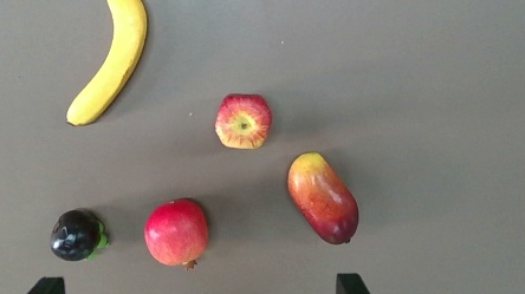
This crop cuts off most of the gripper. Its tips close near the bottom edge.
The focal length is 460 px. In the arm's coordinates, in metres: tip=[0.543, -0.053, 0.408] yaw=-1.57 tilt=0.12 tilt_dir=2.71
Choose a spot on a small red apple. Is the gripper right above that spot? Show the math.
Small red apple: pixel (242, 121)
Where the gripper would land: (239, 105)
Offset right in the picture: about 0.004 m
Offset up in the picture: about -0.017 m
Picture right, in the arm's axes = (cos(yaw), sin(yaw)) = (cos(-1.57), sin(-1.57)) = (0.001, -1.000)
Picture up, in the arm's axes = (-sin(yaw), cos(yaw)) = (1.000, 0.001)
Move = offset right * picture right + offset up * picture up = 0.004 * (0.001, -1.000) + (-0.017) * (1.000, 0.001) = (-0.017, -0.004) m
New position = tip + move = (0.543, -0.053) + (-0.017, -0.004) = (0.526, -0.057) m
Distance to move = sqrt((-0.017)^2 + (-0.004)^2) = 0.017 m
Lined up (within 0.02 m)? 0.017 < 0.02, so yes
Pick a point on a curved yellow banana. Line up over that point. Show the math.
Curved yellow banana: pixel (114, 50)
Where the gripper would land: (239, 105)
Offset right in the picture: about -0.145 m
Offset up in the picture: about 0.064 m
Picture right, in the arm's axes = (cos(yaw), sin(yaw)) = (cos(-1.57), sin(-1.57)) = (0.001, -1.000)
Picture up, in the arm's axes = (-sin(yaw), cos(yaw)) = (1.000, 0.001)
Move = offset right * picture right + offset up * picture up = -0.145 * (0.001, -1.000) + 0.064 * (1.000, 0.001) = (0.064, 0.145) m
New position = tip + move = (0.543, -0.053) + (0.064, 0.145) = (0.607, 0.092) m
Distance to move = sqrt(0.064^2 + 0.145^2) = 0.158 m
Lined up before moving (within 0.02 m)? 0.158 >= 0.02, so no
